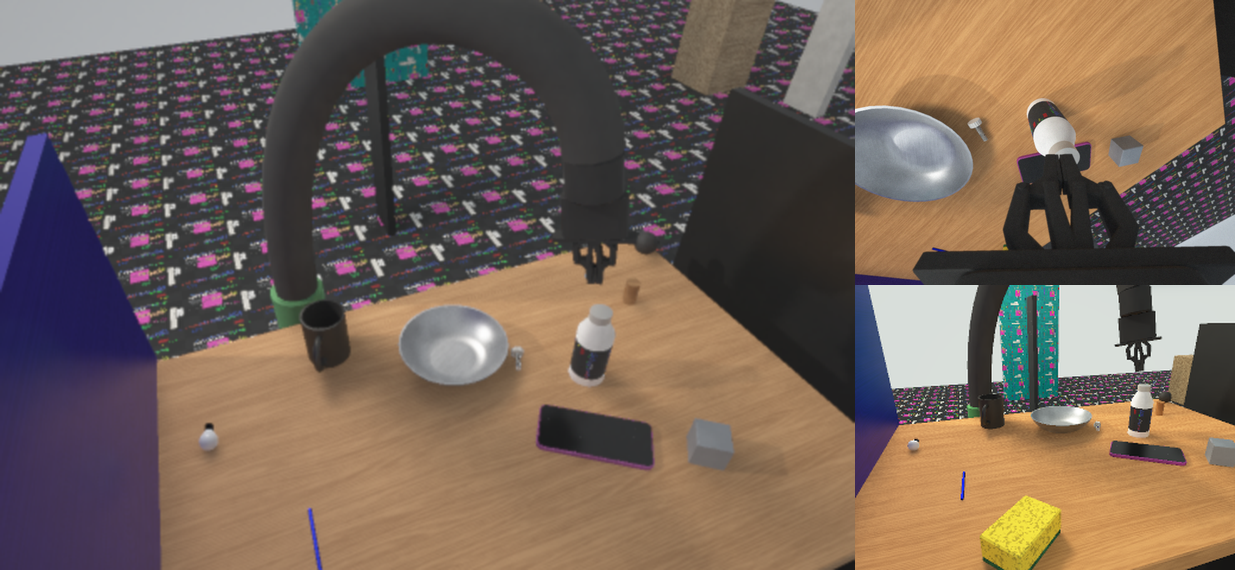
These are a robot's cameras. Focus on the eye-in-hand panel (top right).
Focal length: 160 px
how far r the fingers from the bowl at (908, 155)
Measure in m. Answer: 0.262 m
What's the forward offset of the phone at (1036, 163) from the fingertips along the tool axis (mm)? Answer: 152 mm
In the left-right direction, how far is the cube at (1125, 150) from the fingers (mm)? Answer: right by 140 mm
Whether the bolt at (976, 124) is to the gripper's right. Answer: no
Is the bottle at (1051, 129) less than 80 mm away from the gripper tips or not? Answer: yes
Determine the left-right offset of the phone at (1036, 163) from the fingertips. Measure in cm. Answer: left by 2.5 cm
